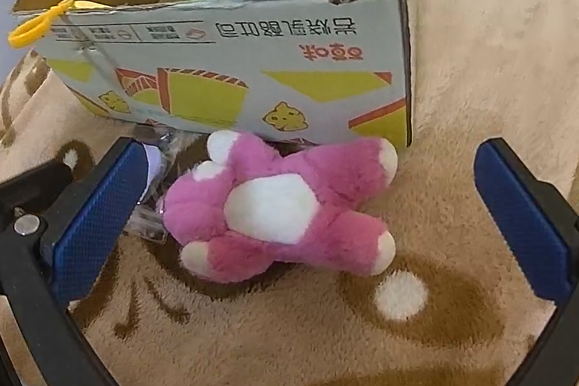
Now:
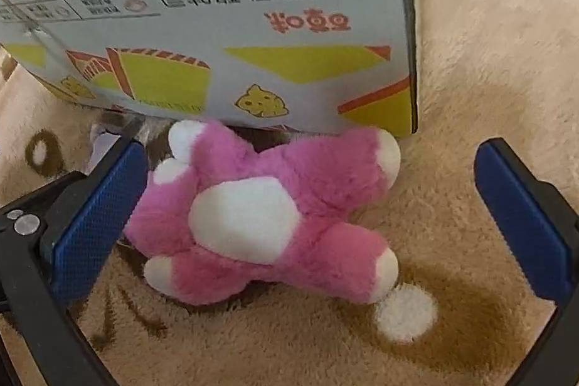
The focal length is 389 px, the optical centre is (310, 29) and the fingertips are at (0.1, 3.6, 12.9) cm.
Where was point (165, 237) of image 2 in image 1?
[202, 225]
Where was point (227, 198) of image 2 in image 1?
[259, 190]
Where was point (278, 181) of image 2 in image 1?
[300, 177]
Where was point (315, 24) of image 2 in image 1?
[336, 54]
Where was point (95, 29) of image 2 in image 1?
[153, 51]
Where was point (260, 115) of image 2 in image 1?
[283, 128]
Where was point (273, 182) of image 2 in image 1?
[297, 178]
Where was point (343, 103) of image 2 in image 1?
[353, 119]
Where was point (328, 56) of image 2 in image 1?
[344, 80]
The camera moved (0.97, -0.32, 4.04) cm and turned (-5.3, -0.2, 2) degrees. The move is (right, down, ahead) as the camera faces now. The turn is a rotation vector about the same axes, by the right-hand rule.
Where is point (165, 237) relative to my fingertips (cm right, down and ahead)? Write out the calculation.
Same point in image 1: (202, 225)
Lens distortion: too large to triangulate
Depth by eye ≈ 12.8 cm
Right of the camera ≈ -5.7 cm
Down from the camera ≈ 8.1 cm
From the fingertips = (right, down, depth) - fingertips = (-5.7, 8.1, 12.8) - (0.1, 3.6, 12.9) = (-5.8, 4.5, -0.1) cm
Between the fingers? no
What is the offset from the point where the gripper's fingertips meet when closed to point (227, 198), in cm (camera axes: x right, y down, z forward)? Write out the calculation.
Same point in image 1: (259, 190)
Lens distortion: noticeable, but triangulation still works here
With the camera's turn undone = (259, 190) rotated by (5.3, 0.2, -2) degrees = (267, 151)
Disparity in y = 151 - 198 = -47 px
Pixels from centre = 151 - 29 = 122 px
Depth = (focal length * move down - pixels from centre * move ahead) / disparity = (389 * (-0.32) - 122 * 4.04) / (-47) = (-124.48 - 492.88) / (-47) = -617.36 / (-47) = 13.1 cm
Right of the camera ≈ -3.1 cm
Down from the camera ≈ 6.2 cm
From the fingertips = (right, down, depth) - fingertips = (-3.1, 6.2, 13.1) - (0.1, 3.6, 12.9) = (-3.2, 2.6, 0.2) cm
Between the fingers? no
